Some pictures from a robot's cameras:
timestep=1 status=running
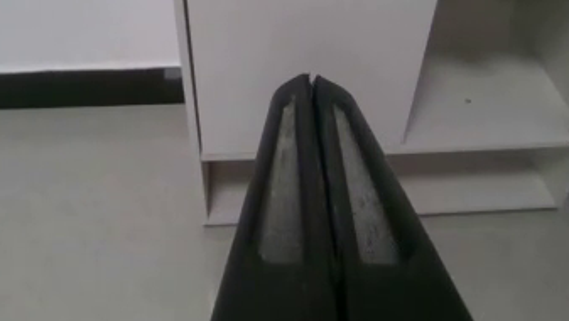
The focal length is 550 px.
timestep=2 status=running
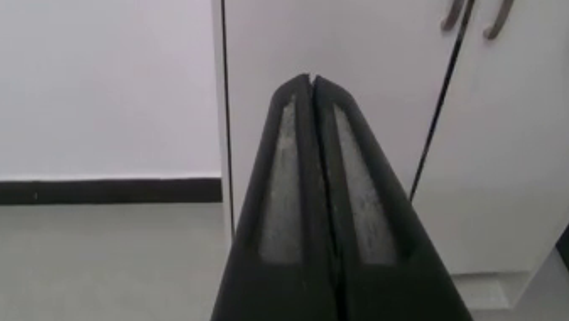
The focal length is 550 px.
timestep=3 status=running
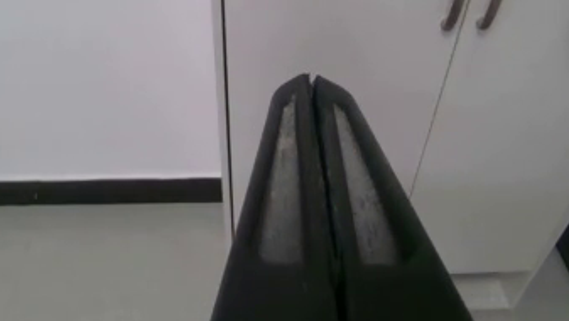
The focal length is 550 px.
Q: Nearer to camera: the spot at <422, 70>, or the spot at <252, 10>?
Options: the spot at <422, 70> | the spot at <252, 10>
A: the spot at <252, 10>
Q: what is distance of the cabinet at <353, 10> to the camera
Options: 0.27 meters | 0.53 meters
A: 0.53 meters
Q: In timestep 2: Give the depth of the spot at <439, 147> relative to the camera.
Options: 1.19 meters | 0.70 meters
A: 0.70 meters
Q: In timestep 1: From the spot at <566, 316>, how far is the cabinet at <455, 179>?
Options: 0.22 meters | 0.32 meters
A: 0.22 meters
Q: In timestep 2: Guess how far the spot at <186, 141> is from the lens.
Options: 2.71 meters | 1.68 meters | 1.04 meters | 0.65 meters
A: 1.04 meters
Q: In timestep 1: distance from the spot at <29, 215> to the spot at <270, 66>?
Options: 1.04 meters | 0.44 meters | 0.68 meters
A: 0.44 meters
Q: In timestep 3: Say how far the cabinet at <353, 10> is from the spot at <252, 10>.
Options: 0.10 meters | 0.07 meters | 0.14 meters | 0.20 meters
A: 0.10 meters
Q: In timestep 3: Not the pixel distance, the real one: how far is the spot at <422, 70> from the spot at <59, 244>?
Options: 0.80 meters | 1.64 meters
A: 0.80 meters
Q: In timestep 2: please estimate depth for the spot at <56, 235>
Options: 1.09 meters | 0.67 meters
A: 1.09 meters
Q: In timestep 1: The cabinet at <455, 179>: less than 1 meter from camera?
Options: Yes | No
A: Yes
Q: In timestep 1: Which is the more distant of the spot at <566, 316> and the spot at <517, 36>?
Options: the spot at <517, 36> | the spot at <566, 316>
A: the spot at <517, 36>
